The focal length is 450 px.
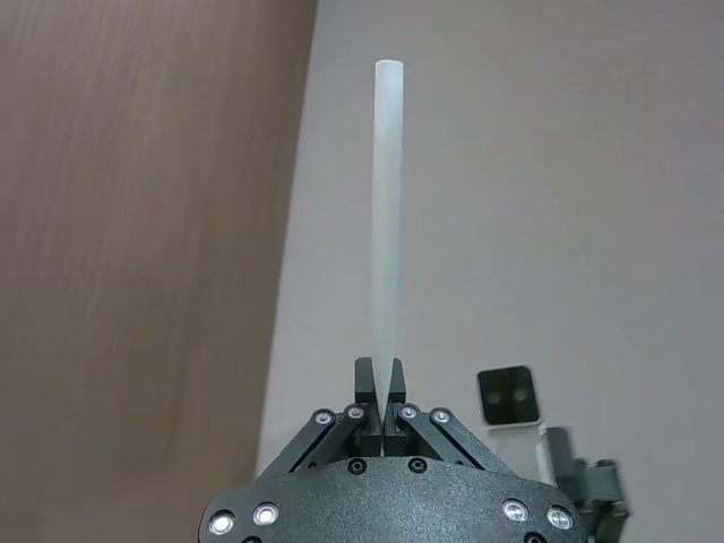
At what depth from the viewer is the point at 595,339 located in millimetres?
535

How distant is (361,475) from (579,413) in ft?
1.624

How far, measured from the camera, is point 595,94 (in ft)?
2.059

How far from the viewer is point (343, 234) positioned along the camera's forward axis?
731 mm

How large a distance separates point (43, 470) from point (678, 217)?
28.37 inches

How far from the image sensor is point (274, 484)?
10.9 centimetres

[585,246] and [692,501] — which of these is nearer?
[692,501]

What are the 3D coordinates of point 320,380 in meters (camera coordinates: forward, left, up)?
(0.678, 0.061, -0.163)

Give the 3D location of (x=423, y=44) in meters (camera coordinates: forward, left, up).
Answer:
(0.777, -0.110, 0.402)

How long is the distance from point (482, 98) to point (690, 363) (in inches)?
18.25

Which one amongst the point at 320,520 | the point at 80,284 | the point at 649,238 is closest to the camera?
the point at 320,520

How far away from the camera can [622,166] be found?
584 mm

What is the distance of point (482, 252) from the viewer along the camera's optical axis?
0.613m

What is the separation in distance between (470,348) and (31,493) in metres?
0.475

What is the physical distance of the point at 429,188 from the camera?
0.672 m

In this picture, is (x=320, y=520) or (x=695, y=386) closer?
(x=320, y=520)

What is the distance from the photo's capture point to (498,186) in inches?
24.94
